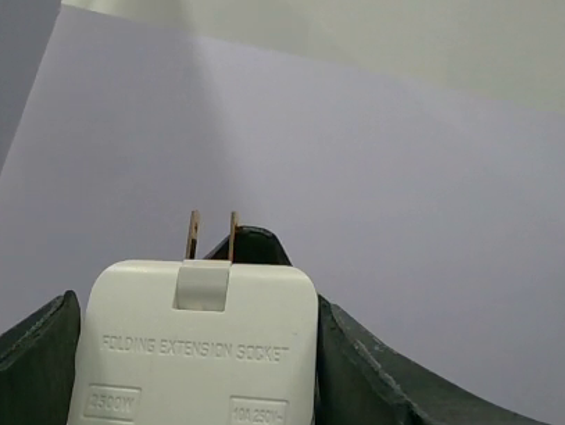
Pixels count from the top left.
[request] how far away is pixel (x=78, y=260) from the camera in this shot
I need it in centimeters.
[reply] Maybe 81.9 centimeters.
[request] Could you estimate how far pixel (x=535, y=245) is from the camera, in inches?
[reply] Pixel (x=535, y=245) sits about 31.1 inches away.
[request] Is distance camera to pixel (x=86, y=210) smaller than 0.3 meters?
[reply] No
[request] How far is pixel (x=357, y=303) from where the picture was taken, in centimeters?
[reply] About 77.3 centimeters from the camera.
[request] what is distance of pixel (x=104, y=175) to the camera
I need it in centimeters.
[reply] Roughly 85.2 centimeters from the viewpoint.
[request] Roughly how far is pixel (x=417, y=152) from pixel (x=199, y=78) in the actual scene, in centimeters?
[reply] Approximately 36.5 centimeters.
